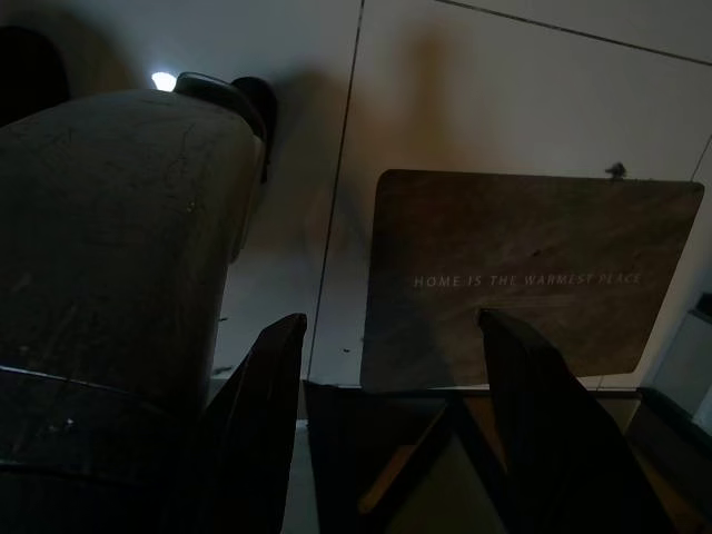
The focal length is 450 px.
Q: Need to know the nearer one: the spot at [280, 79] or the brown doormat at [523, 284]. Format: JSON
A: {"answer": "spot at [280, 79]"}
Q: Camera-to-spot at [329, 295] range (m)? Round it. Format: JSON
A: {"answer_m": 0.67}
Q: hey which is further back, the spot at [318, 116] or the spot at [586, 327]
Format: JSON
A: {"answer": "spot at [586, 327]"}
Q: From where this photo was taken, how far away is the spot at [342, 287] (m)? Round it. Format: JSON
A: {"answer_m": 0.67}
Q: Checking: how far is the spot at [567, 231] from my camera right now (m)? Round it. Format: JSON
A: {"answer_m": 0.69}
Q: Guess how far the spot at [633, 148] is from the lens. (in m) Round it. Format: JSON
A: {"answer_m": 0.66}
